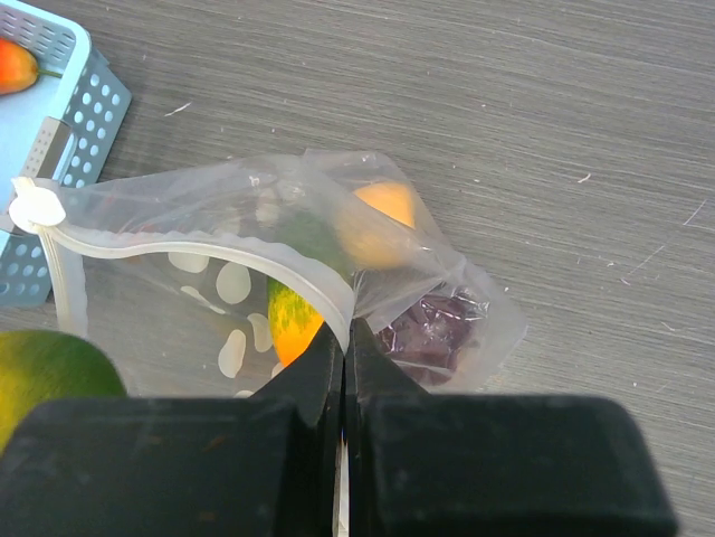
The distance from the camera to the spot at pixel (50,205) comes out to 15.8 cm.
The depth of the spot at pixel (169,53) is 37.2 cm.
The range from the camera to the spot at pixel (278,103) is 36.7 cm.
